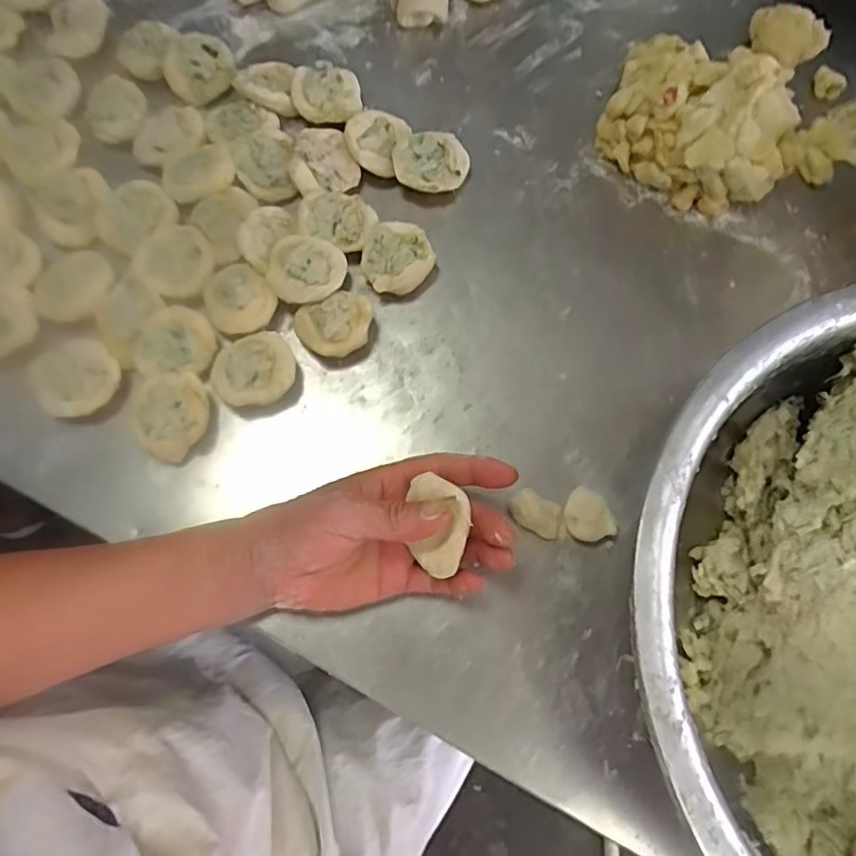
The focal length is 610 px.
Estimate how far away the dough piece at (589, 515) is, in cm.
41.4
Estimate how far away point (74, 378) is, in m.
0.413
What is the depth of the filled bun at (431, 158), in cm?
48.8
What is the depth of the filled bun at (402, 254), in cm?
46.4
